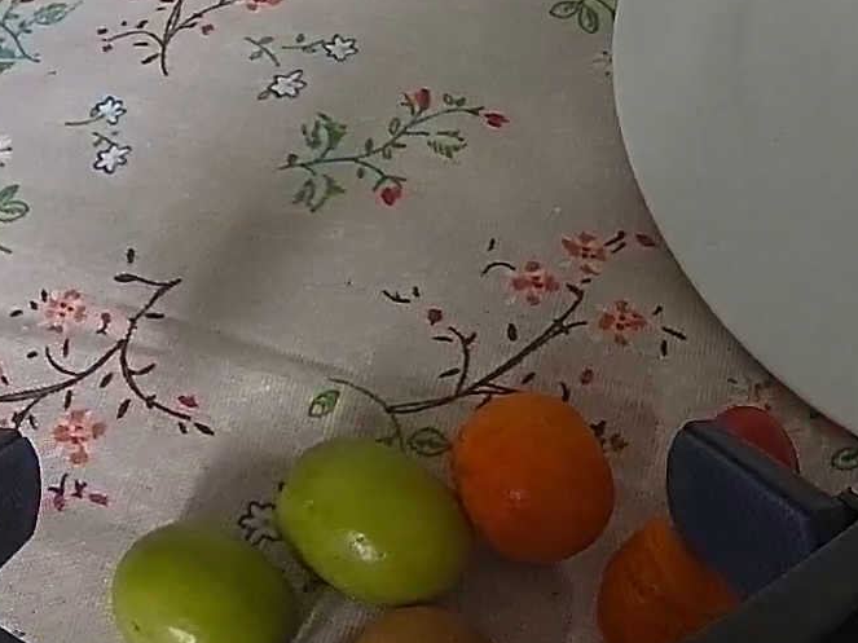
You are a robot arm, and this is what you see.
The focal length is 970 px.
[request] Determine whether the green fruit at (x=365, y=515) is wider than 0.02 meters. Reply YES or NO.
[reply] YES
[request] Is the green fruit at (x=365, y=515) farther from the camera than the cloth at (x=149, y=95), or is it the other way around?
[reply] That's the cloth.
